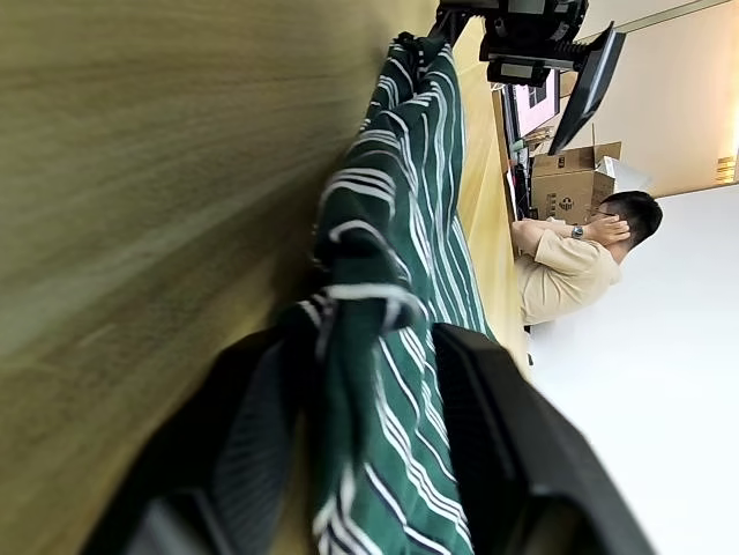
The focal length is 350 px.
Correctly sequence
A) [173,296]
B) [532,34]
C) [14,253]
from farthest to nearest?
[532,34], [173,296], [14,253]

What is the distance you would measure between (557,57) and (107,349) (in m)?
0.296

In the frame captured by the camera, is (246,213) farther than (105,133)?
Yes

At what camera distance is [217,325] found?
0.081m

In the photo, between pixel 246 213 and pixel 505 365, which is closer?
pixel 505 365

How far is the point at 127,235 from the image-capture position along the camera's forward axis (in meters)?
0.067

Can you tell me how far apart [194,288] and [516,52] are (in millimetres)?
270

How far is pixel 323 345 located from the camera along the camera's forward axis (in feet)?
0.280

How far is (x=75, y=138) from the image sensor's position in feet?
0.199

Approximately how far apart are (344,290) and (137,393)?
4.6 cm

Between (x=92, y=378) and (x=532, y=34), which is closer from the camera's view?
(x=92, y=378)

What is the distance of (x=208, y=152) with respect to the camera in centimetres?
8.6

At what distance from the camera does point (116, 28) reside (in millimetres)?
68

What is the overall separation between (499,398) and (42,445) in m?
0.075

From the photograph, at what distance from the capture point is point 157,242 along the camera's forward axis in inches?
2.85

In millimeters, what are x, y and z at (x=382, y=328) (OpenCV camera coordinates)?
(3, 7, 85)

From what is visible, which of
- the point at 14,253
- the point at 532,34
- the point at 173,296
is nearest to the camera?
the point at 14,253

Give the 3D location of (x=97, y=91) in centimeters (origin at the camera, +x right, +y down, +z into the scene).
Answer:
(-5.1, -3.8, 6.4)

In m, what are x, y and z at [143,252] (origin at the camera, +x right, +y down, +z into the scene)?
(-0.045, -0.009, 0.070)

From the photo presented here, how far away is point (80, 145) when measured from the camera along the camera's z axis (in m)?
0.061

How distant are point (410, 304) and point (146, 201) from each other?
0.061 meters

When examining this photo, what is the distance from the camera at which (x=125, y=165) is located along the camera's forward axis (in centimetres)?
6.8

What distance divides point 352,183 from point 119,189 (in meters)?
0.055
